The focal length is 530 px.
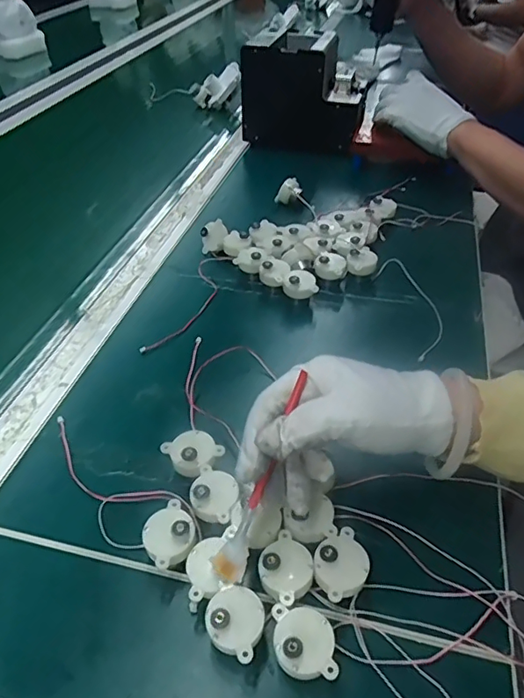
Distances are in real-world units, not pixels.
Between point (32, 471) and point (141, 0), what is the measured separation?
2246mm

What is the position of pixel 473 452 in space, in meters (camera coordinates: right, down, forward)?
(0.131, 0.064, 0.326)

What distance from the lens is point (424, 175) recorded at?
70.5 centimetres

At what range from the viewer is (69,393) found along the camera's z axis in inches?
17.65

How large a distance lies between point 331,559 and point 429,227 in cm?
44.5

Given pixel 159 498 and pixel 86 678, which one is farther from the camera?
pixel 159 498

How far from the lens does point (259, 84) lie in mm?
765

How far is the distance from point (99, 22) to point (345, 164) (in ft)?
4.466

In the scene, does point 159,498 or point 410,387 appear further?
point 159,498

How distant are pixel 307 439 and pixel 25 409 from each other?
26.6cm

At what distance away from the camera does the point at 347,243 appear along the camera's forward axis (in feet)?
1.848

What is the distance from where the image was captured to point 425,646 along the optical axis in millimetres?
296

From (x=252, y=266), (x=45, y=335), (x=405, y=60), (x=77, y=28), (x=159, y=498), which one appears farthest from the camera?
(x=77, y=28)

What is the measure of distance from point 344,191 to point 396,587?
1.903ft

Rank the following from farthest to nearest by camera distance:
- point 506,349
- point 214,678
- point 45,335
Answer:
point 506,349 → point 45,335 → point 214,678

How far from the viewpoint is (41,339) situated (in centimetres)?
49.2

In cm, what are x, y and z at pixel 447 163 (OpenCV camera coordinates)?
(23.9, -23.9, 67.7)

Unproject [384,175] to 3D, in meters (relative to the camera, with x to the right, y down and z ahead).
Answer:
(0.173, -0.245, 0.742)

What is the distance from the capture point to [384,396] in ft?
0.992

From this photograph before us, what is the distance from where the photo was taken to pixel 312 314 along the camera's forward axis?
0.541 meters

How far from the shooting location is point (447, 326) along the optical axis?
49.4 cm

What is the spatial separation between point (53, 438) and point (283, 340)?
0.225 meters
